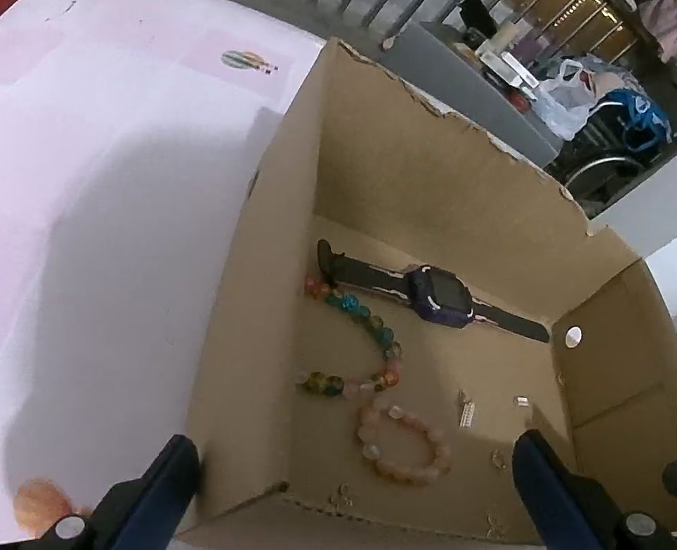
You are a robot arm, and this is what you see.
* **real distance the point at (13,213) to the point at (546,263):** 34.4 cm.
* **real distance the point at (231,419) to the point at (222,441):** 0.9 cm.
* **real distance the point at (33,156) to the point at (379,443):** 24.9 cm.
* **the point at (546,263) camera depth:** 29.6 cm.
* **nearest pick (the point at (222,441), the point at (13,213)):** The point at (222,441).
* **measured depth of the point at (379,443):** 20.1 cm.
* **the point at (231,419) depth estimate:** 10.7 cm.
